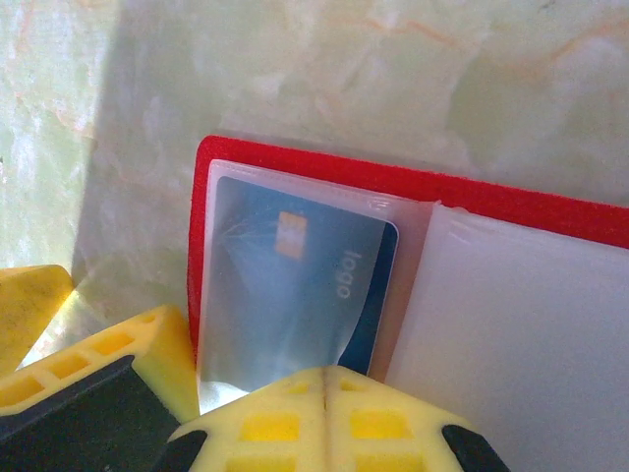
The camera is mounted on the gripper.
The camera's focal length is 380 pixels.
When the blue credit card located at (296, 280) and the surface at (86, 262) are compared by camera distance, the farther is the surface at (86, 262).
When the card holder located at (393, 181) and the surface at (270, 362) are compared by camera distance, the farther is the surface at (270, 362).
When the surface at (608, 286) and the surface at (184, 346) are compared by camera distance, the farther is the surface at (184, 346).
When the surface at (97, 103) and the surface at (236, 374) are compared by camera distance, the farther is the surface at (97, 103).
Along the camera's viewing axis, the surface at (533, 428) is 7.2cm out.
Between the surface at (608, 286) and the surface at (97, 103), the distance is 17.9cm.
